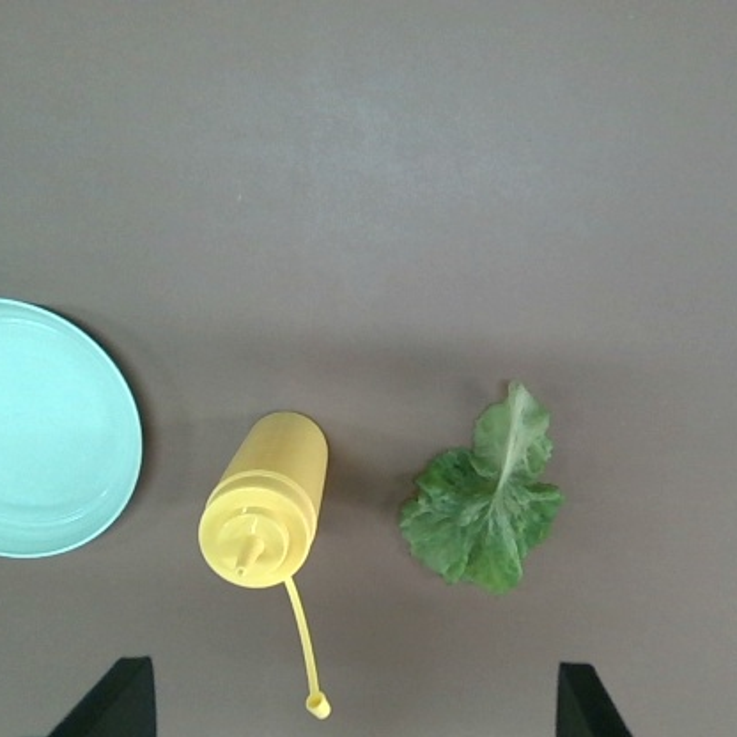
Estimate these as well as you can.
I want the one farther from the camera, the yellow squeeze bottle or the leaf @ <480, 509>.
the leaf

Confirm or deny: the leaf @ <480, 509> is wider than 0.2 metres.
no

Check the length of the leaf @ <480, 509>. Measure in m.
0.16 metres

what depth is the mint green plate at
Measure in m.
0.52 metres

